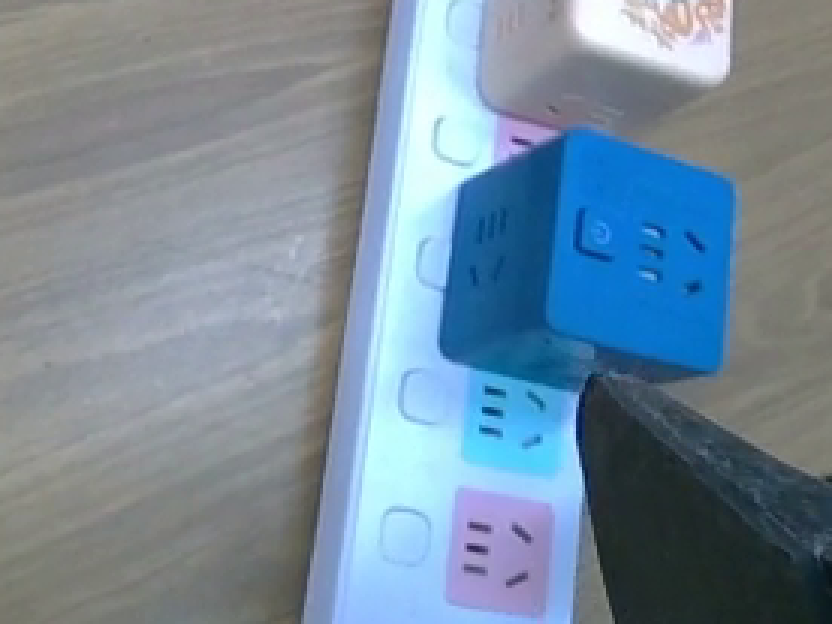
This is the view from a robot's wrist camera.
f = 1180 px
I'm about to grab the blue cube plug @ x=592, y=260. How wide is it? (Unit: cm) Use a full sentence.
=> The blue cube plug @ x=592, y=260 measures 8.2 cm across.
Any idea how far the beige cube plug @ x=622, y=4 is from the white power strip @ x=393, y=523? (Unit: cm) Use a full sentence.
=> The segment joining the beige cube plug @ x=622, y=4 and the white power strip has a length of 16.3 cm.
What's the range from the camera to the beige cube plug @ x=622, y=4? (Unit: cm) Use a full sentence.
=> The beige cube plug @ x=622, y=4 sits 33.6 cm from the camera.
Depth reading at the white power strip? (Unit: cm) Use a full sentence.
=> Along the camera's viewing axis, the white power strip is 34.3 cm out.
